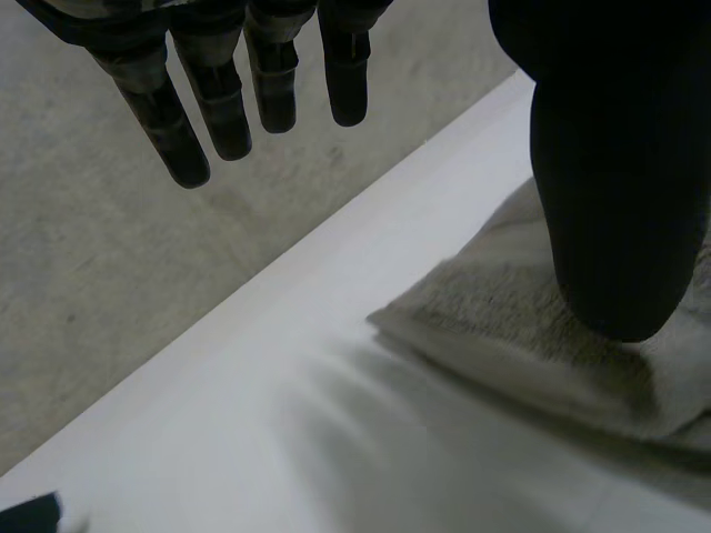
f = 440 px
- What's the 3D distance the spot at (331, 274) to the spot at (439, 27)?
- ~551 mm
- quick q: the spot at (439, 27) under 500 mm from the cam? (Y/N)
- N
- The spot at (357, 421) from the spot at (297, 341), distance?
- ~130 mm
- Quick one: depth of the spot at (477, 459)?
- ~170 mm
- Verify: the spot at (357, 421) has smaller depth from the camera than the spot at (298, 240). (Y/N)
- Y
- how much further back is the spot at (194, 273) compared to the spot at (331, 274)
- ~160 mm
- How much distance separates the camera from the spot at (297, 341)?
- ~342 mm
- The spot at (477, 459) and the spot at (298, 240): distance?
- ~514 mm
